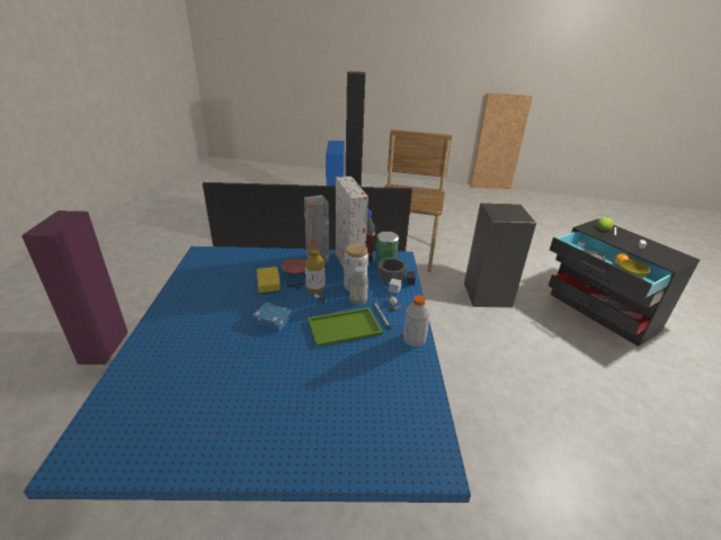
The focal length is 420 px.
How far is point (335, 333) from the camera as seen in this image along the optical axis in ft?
3.830

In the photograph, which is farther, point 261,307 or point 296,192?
point 296,192

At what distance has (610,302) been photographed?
8.101 ft

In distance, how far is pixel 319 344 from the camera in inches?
44.08

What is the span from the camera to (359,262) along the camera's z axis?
1280 millimetres

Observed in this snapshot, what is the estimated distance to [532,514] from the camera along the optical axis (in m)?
1.550

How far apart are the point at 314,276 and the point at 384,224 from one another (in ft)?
1.952

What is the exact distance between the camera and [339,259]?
1499mm

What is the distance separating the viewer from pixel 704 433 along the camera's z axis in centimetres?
188.2

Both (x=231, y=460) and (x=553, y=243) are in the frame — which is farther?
(x=553, y=243)

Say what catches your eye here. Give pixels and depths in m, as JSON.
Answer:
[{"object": "box", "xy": [349, 215], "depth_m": 1.290}, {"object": "jar", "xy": [354, 260], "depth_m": 1.275}, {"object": "bottle", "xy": [416, 322], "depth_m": 1.095}]

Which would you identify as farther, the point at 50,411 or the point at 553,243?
the point at 553,243

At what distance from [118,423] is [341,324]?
0.578m

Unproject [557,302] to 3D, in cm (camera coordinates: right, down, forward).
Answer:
(126.0, 20.6, 270.5)

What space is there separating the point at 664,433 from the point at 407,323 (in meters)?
1.554

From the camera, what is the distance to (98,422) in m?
0.900

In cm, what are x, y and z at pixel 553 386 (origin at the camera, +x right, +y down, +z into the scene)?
(95.6, 57.7, 208.9)

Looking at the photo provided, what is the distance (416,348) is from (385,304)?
0.207m
